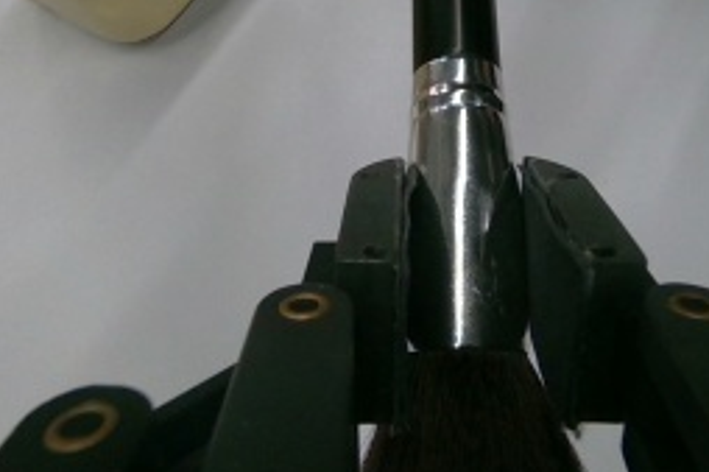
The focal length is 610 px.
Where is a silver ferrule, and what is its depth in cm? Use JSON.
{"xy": [470, 308], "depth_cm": 8.1}
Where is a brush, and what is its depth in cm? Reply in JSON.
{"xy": [473, 451], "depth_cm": 7.0}
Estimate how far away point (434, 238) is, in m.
0.09
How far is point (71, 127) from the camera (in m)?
0.24
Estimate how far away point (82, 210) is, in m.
0.23
